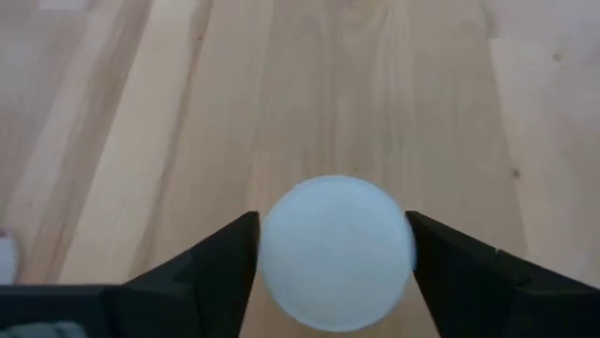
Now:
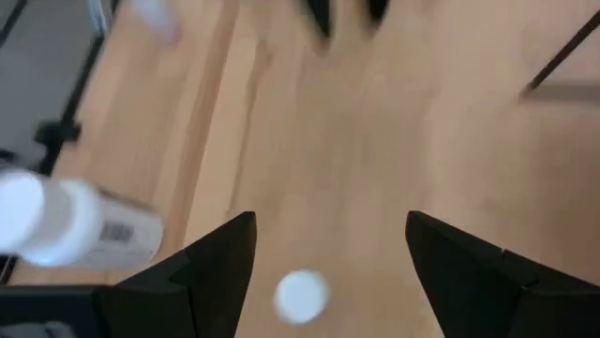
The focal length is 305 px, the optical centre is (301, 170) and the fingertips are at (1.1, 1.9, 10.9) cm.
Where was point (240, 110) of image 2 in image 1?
[180, 53]
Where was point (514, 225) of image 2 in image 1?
out of view
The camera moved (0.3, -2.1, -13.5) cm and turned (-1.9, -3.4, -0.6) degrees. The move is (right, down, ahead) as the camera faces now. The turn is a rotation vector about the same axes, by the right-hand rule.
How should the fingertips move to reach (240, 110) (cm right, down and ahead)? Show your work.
Same point in image 1: (180, 53)
Lens distortion: small
Without the rotation = (180, 53) rotated by (1.9, 3.4, 0.6) degrees = (200, 43)
Disparity in y = 43 - 110 = -67 px
Pixels from centre = 43 - 170 = -127 px
Depth = (focal length * move down - pixels from centre * move ahead) / disparity = (305 * (-2.1) - (-127) * (-13.5)) / (-67) = (-640.5 - 1714.5) / (-67) = -2355 / (-67) = 35.1 cm
Right of the camera = (x - centre x) * depth / focal length = (240 - 301) * 35.1 / 305 = -7.0 cm
Down from the camera = (y - centre y) * depth / focal length = (110 - 170) * 35.1 / 305 = -6.9 cm
From the fingertips = (right, down, depth) - fingertips = (-7.0, -6.9, 35.1) - (1.1, 1.9, 10.9) = (-8.1, -8.8, 24.2) cm
Between the fingers? no
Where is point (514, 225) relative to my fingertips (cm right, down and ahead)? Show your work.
Same point in image 1: out of view, so can't triangulate
Depth by eye ≈ 27.0 cm
Right of the camera ≈ 19.1 cm
Down from the camera ≈ 4.9 cm
From the fingertips = (right, down, depth) - fingertips = (19.1, 4.9, 27.0) - (1.1, 1.9, 10.9) = (18.0, 3.0, 16.1) cm
Between the fingers? no
